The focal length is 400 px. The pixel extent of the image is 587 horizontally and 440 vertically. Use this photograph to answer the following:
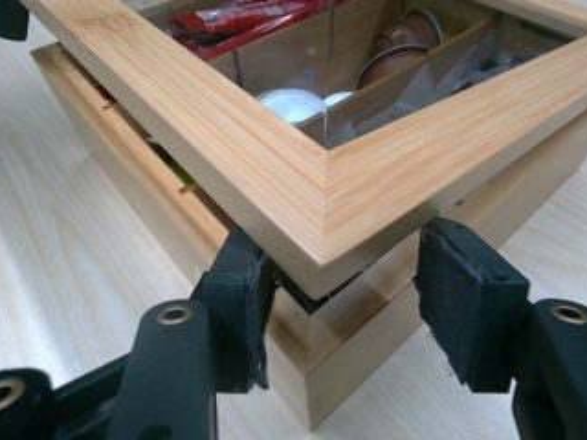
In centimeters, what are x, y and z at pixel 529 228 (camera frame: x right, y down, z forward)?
(13.3, 0.5, 21.9)

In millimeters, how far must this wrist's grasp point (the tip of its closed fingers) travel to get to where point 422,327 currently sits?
99

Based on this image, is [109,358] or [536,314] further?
[109,358]

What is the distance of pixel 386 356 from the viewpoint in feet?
0.561

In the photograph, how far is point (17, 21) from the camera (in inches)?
7.39

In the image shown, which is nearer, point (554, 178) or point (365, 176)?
point (365, 176)

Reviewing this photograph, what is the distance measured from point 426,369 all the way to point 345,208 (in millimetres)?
127

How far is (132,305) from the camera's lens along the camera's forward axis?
0.665ft

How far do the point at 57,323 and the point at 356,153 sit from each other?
0.592ft

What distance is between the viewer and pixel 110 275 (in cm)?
21.4

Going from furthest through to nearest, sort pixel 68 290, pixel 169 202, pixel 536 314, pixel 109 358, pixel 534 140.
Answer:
1. pixel 68 290
2. pixel 109 358
3. pixel 169 202
4. pixel 534 140
5. pixel 536 314

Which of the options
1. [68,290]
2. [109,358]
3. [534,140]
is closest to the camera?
[534,140]

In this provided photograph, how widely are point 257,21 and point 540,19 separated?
0.153 metres

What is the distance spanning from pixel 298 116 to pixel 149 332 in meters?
0.147

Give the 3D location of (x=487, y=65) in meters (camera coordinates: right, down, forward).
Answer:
(0.112, -0.090, 0.225)

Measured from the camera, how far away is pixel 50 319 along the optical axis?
0.200 meters

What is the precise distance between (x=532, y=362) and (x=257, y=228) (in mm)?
55

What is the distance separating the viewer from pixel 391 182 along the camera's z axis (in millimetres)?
85

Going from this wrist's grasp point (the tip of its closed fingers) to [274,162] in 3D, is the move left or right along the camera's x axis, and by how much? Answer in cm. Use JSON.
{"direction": "left", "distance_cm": 1.8}

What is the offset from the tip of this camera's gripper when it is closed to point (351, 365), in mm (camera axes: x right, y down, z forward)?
(6, 43, 21)

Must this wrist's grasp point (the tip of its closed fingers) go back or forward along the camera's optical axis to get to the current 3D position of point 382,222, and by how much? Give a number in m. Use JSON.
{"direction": "back", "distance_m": 0.035}

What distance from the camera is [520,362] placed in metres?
0.067

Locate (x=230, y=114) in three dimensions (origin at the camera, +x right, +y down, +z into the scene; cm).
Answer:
(-1.5, -2.6, 9.8)

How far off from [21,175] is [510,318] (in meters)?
0.298

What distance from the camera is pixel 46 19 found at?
0.170m

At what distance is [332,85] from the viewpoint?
0.271 meters
